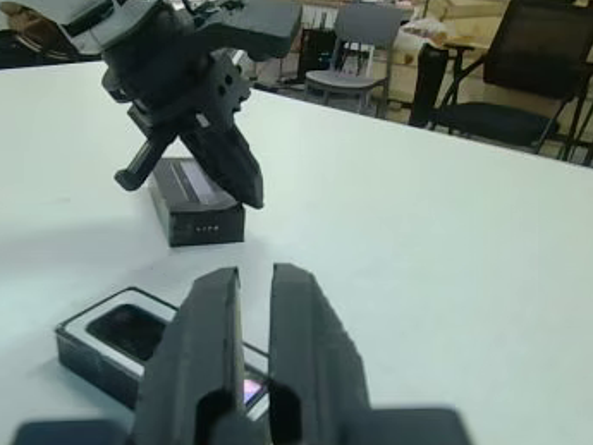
Along the camera's viewing axis, the surface at (x=21, y=358) is 0.227 m out.
How much farther the surface at (x=88, y=112) is than the surface at (x=36, y=401) from the camera: 0.472 m.
The surface at (x=201, y=251) sits 0.352 m from the camera.
